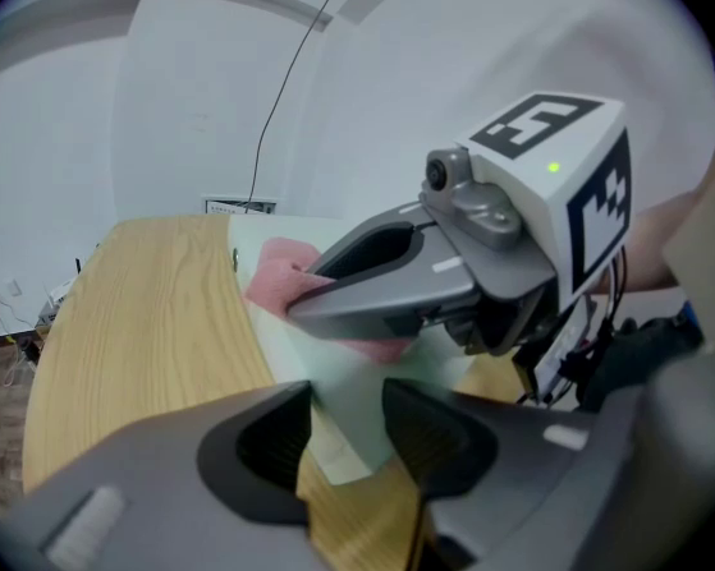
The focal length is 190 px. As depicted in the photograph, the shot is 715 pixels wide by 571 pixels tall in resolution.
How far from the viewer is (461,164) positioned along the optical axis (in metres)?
0.100

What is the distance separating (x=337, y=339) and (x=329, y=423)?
53 millimetres

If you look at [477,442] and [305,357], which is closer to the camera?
[477,442]

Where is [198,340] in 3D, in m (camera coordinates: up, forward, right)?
(-0.052, 0.144, -0.148)

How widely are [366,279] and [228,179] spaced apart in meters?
0.778

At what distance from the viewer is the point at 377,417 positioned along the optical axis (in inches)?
3.89

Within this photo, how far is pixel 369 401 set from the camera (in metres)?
0.105

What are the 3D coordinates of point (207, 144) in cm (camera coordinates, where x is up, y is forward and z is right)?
(48.9, 46.3, -50.3)

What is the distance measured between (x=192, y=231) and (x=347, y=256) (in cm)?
34.1

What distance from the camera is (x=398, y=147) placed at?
0.430 m

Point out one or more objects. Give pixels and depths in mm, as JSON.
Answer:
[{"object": "cloth", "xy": [274, 271], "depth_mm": 121}]

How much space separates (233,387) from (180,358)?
2.25 inches

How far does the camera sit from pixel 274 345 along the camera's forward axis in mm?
136

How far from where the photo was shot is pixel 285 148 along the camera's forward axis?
0.622m

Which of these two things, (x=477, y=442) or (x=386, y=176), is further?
(x=386, y=176)

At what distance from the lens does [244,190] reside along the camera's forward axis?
0.641m

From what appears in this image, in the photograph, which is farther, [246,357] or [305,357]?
[246,357]

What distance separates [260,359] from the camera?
15.6 centimetres
